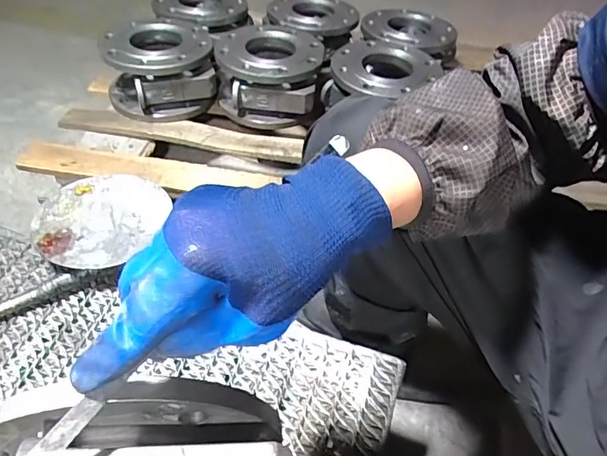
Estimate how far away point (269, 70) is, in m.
0.912
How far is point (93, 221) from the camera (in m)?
0.599
